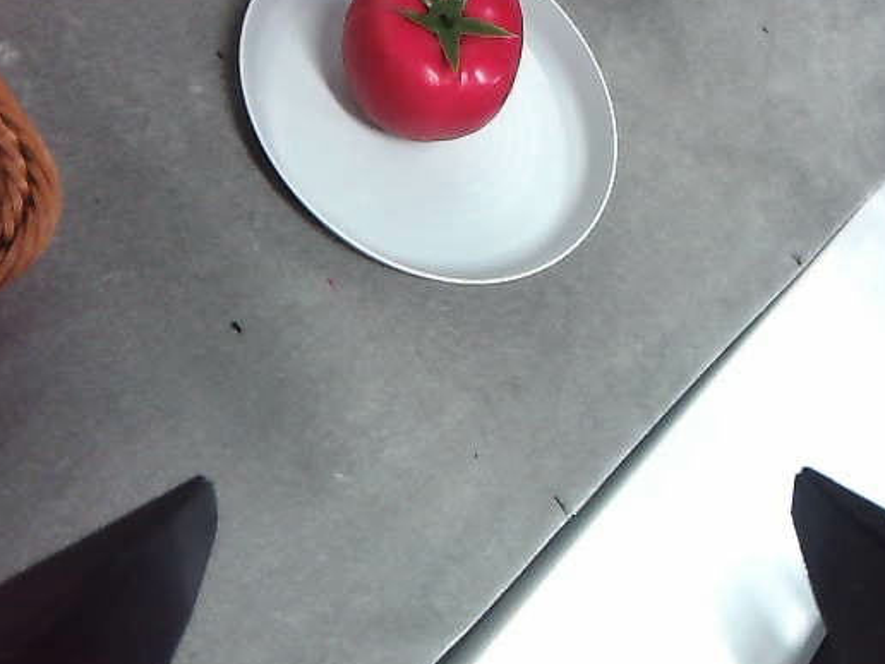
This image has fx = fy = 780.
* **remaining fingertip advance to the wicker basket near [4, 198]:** 4.8in
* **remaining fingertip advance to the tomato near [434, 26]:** 8.8in
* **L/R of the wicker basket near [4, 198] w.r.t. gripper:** left
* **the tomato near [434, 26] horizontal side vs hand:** left
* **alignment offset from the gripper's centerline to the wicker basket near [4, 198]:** 5.9in to the left, 0.8in up
